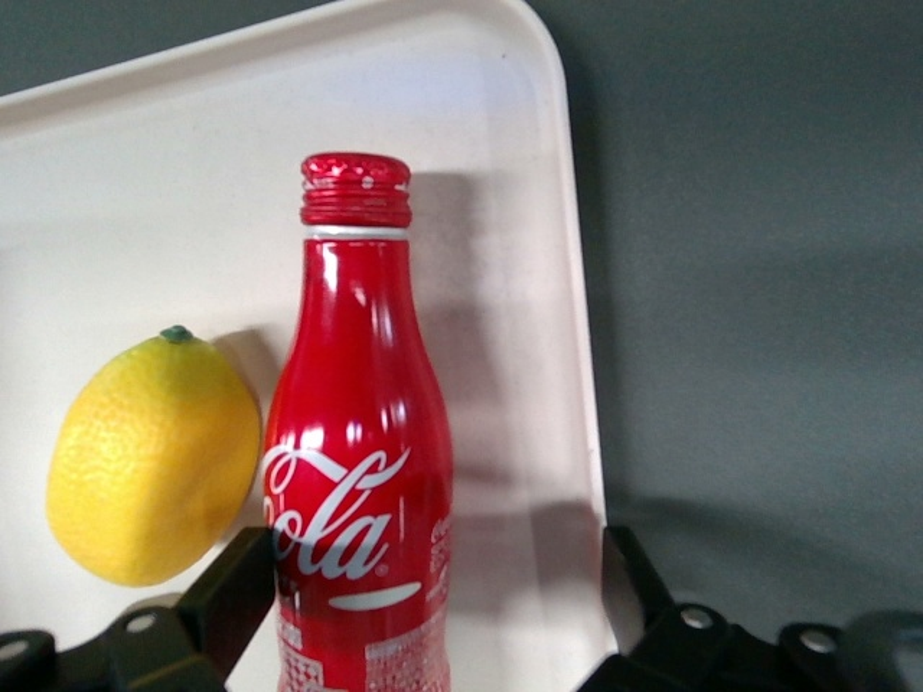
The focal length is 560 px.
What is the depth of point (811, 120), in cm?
15.1
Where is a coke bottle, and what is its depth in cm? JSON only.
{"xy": [362, 477], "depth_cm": 13.3}
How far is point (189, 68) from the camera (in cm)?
19.5
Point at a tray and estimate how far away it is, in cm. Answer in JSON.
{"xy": [175, 189], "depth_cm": 20.4}
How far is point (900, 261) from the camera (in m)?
0.150
